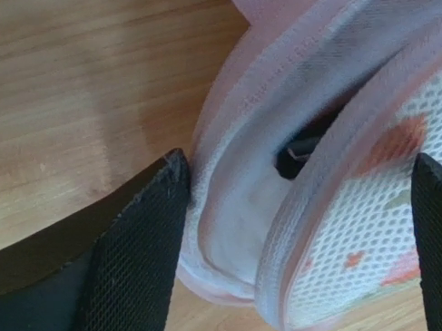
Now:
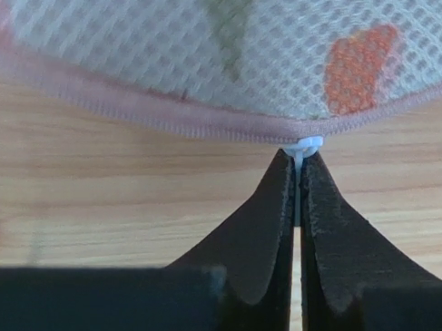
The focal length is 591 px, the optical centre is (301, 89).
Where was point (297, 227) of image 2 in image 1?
on the gripper
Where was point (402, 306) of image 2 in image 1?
on the gripper
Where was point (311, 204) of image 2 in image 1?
on the gripper
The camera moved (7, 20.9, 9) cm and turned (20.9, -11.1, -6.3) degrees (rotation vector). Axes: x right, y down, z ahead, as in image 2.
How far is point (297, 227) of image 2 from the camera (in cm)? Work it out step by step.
In image 1: it moves with the camera, so can't triangulate
Estimated depth: about 10.8 cm
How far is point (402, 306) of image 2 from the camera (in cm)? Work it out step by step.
In image 1: it moves with the camera, so can't triangulate
Estimated depth: about 3.2 cm
